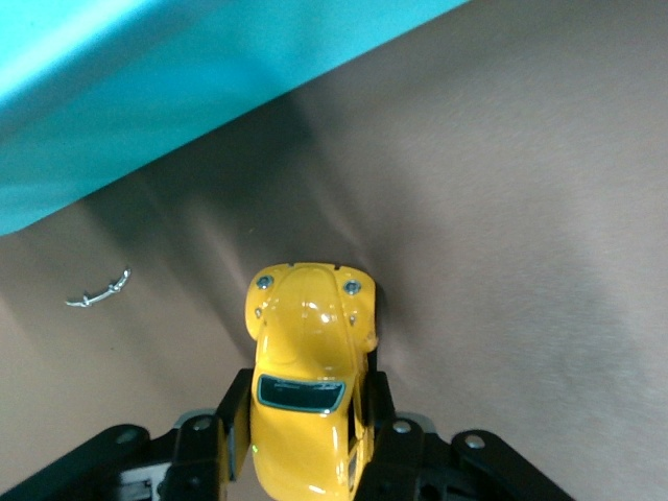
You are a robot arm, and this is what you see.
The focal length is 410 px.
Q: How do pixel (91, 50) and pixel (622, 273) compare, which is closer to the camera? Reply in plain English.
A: The nearer to the camera, of pixel (91, 50) and pixel (622, 273), is pixel (91, 50).
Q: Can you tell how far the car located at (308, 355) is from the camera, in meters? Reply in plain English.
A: The distance between the lens and the car located at (308, 355) is 0.138 meters.
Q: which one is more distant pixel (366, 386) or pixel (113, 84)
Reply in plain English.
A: Of pixel (366, 386) and pixel (113, 84), the one sitting further away is pixel (366, 386).
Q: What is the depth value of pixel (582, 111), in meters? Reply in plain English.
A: The depth at pixel (582, 111) is 0.127 meters.
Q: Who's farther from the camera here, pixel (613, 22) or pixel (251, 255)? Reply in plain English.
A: Given pixel (613, 22) and pixel (251, 255), the farther one from the lens is pixel (251, 255).
